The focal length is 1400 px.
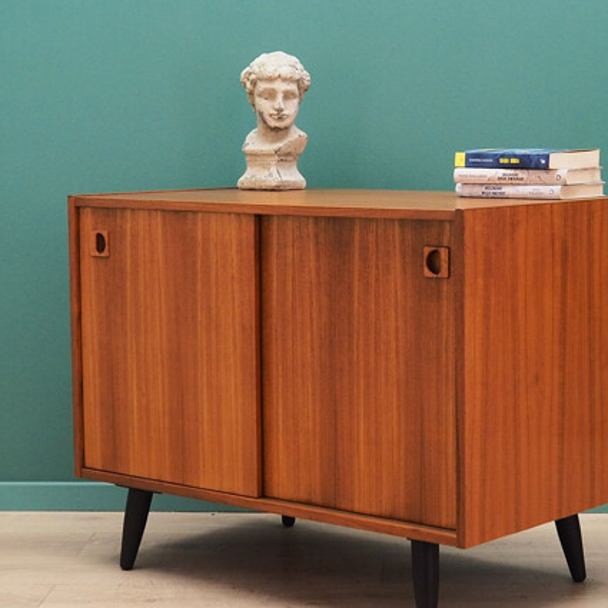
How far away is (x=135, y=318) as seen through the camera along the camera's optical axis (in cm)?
321

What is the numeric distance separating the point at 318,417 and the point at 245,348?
23cm

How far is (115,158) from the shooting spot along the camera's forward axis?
3720mm

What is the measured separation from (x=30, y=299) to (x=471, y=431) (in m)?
1.54

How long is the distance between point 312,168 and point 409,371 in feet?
3.48

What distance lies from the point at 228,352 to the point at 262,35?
101 cm

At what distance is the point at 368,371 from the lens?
111 inches

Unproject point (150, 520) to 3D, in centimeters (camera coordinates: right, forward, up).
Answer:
(-41, 371, -57)

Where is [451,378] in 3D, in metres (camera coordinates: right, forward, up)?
(0.28, 2.69, -0.14)

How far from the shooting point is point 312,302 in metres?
2.91

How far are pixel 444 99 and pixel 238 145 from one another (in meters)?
0.55

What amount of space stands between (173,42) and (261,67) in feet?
1.35

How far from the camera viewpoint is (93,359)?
3308 mm

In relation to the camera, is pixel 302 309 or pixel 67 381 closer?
pixel 302 309

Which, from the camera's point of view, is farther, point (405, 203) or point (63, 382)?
point (63, 382)

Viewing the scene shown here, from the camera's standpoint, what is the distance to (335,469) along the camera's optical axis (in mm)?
2891

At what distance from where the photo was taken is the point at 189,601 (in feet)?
10.0

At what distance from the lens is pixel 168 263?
3.14 meters

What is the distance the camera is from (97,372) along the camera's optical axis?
3.30 m

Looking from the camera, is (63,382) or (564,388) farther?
(63,382)

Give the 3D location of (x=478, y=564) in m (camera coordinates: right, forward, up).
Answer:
(0.41, 3.27, -0.61)
